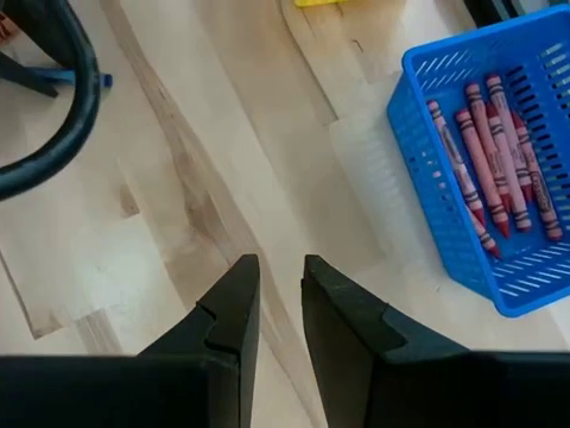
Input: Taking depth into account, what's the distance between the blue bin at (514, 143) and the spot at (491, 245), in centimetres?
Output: 7 centimeters
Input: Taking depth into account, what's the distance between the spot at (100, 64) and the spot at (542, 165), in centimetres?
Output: 30 centimeters
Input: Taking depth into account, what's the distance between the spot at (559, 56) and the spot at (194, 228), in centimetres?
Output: 25 centimeters
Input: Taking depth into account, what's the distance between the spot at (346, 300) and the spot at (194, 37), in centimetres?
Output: 23 centimeters
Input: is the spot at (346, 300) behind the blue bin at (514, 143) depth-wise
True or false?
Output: false
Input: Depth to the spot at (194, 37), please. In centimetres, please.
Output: 25 centimeters
